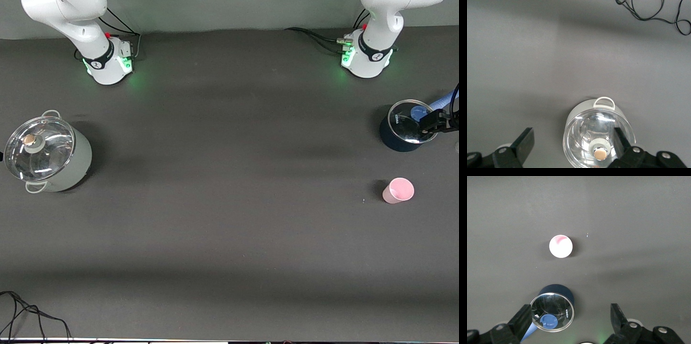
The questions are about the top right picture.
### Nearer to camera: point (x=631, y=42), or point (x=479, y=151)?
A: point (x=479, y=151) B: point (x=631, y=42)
B: point (x=631, y=42)

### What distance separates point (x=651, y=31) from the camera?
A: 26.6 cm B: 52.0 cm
B: 52.0 cm

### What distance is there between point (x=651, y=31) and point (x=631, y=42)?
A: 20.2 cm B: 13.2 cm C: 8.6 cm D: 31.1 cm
C: 8.6 cm

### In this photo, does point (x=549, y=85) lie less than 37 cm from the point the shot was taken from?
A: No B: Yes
A: No

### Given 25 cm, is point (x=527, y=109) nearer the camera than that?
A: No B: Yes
A: No

